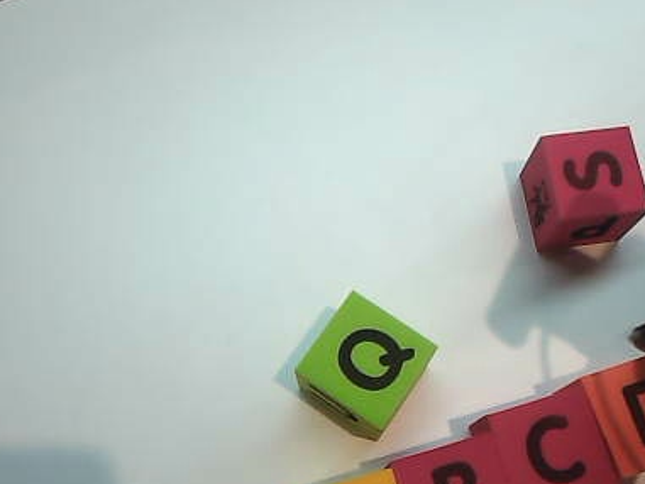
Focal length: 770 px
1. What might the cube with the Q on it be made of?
It seems to be made of a soft, matte material such as foam.
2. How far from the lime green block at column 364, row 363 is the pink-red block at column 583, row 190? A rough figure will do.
About 148 mm.
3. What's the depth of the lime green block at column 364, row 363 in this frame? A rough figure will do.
Around 370 mm.
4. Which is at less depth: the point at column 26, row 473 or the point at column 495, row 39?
It's the point at column 26, row 473.
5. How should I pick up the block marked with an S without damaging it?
Grip opposite sides gently
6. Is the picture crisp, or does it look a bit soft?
It looks a bit soft and grainy, though the large letters are still readable.
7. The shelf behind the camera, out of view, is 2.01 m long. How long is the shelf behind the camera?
The shelf behind the camera is 2.01 m long.
